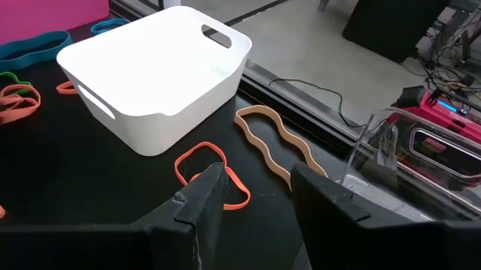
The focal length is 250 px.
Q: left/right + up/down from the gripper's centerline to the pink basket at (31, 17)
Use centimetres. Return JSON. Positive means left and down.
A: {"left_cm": 31.9, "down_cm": -9.1}
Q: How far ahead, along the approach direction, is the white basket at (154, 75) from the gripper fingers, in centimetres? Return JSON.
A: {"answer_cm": 26.2}
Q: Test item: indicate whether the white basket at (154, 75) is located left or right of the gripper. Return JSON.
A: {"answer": "left"}
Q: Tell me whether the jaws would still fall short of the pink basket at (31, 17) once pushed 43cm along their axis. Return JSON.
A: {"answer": false}
